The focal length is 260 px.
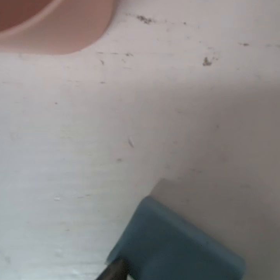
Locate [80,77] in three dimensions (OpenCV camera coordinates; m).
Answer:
(-0.021, -0.023, 0.109)

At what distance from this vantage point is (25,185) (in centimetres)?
11.7

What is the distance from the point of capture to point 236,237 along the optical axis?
0.101 meters

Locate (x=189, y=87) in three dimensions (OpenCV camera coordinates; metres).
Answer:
(0.020, -0.019, 0.101)

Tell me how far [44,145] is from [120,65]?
0.132 ft

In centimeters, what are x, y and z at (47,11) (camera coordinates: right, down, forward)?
(-1.9, -2.7, 6.5)

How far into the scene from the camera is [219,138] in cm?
10.0

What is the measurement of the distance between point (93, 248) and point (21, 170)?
0.039m

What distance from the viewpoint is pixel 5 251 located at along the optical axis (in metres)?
0.120

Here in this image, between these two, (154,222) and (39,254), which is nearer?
(154,222)

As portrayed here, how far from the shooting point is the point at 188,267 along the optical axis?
0.095 metres

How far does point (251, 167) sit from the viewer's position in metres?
0.098

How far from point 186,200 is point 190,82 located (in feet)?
0.144

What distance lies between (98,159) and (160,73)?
0.129 ft

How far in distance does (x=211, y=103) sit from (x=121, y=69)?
0.037 metres

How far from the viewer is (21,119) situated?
11.5cm

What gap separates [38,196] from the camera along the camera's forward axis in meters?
0.116

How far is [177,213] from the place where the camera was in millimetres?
106
